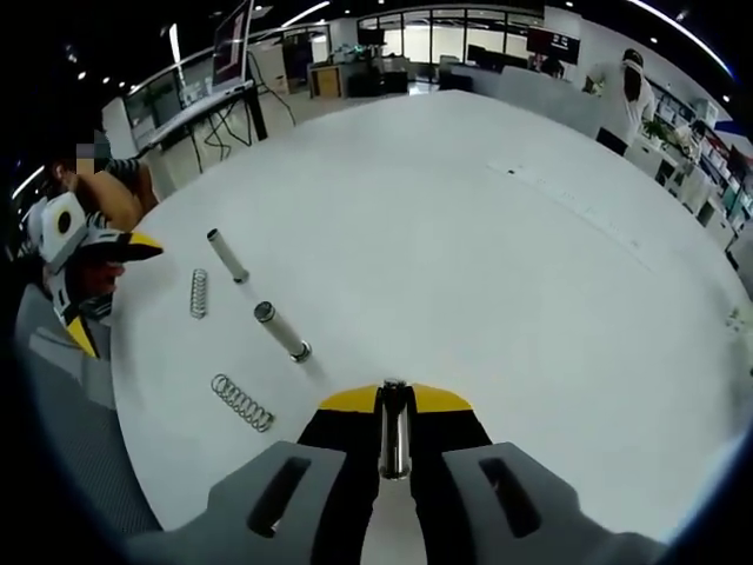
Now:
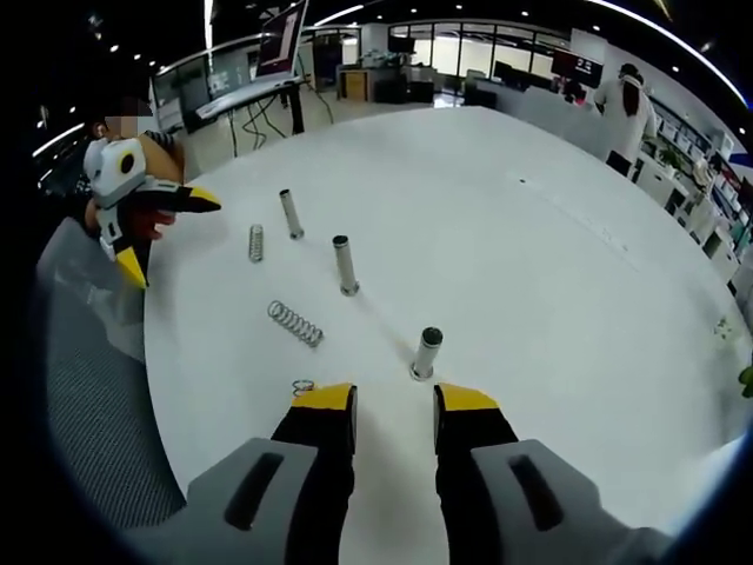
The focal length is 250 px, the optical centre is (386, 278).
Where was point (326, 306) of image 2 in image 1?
[275, 376]
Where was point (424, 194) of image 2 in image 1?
[391, 203]
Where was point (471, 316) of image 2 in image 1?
[456, 376]
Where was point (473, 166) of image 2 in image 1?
[451, 158]
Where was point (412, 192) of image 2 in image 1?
[377, 202]
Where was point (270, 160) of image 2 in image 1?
[223, 179]
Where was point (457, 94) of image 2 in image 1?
[431, 81]
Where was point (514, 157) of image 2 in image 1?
[497, 142]
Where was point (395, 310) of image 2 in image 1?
[357, 378]
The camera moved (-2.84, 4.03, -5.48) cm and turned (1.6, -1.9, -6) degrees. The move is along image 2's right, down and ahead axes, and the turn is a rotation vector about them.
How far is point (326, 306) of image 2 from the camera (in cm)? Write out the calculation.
Same point in image 1: (275, 376)
Lens distortion: too large to triangulate
Depth by eye: about 20.7 cm
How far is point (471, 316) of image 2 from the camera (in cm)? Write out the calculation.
Same point in image 1: (456, 376)
Lens distortion: too large to triangulate
Depth by eye: about 19.9 cm
